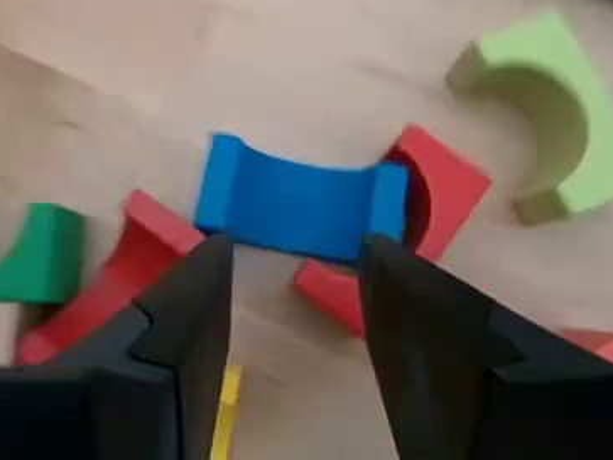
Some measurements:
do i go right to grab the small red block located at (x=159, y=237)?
No.
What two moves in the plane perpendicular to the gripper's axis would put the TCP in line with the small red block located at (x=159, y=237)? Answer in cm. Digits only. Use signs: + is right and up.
-3.6, -2.5
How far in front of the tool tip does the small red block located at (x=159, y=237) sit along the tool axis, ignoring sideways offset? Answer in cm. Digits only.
5.0
